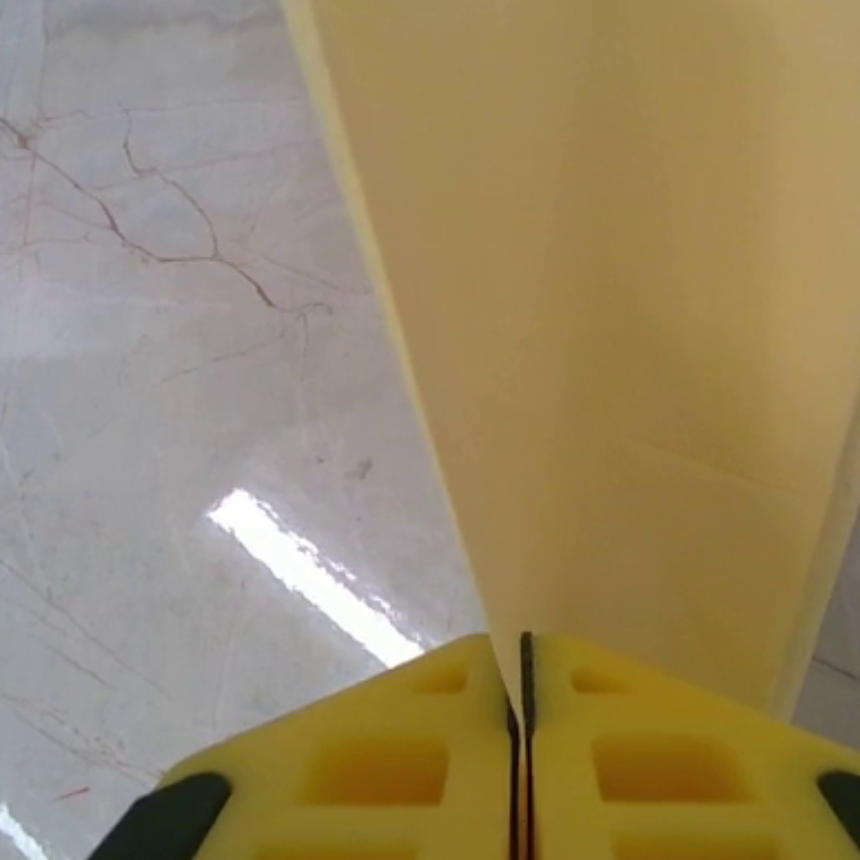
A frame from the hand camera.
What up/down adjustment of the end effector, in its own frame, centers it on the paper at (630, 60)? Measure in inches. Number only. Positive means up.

2.3

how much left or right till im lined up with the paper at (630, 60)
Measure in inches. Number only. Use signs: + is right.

0.5

